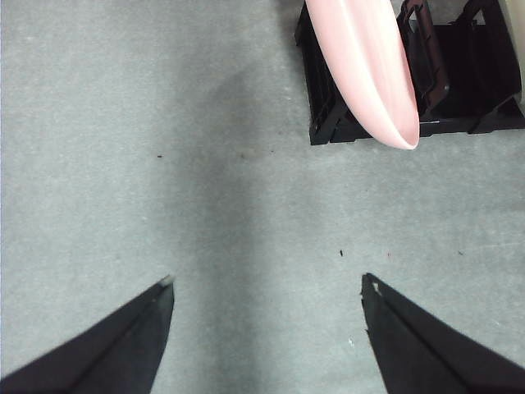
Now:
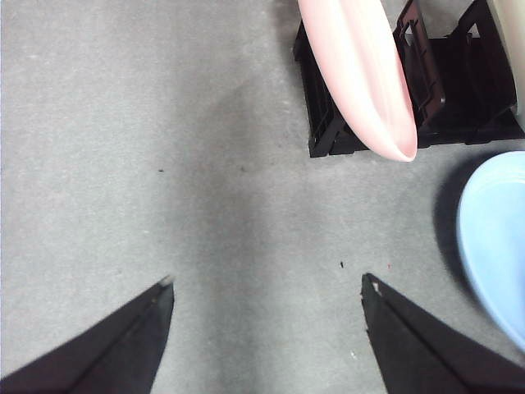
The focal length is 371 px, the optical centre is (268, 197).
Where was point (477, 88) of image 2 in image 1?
[481, 76]
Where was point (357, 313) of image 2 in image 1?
[356, 302]
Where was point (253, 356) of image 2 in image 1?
[251, 343]
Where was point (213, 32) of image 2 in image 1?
[213, 15]
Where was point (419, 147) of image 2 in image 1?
[421, 135]
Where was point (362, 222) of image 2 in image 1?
[363, 211]
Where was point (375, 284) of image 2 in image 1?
on the gripper
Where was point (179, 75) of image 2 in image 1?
[178, 59]
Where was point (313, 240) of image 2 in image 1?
[313, 229]
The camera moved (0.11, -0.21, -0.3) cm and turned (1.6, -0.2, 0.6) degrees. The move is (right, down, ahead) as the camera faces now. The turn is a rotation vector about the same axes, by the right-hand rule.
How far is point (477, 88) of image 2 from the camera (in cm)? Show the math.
Same point in image 1: (481, 76)
Lens distortion: small
Corrected for the turn = (481, 76) rotated by (-1.6, 0.2, -0.6) degrees = (480, 85)
Parallax in x = 480 - 477 = 3 px, too small to triangulate
Estimated depth ≈ 35.4 cm
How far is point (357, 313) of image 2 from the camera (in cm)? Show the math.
Same point in image 1: (356, 302)
Lens distortion: small
Corrected for the turn = (356, 302) rotated by (-1.6, 0.2, -0.6) degrees = (359, 312)
Parallax in x = 359 - 357 = 2 px, too small to triangulate
Estimated depth ≈ 31.4 cm
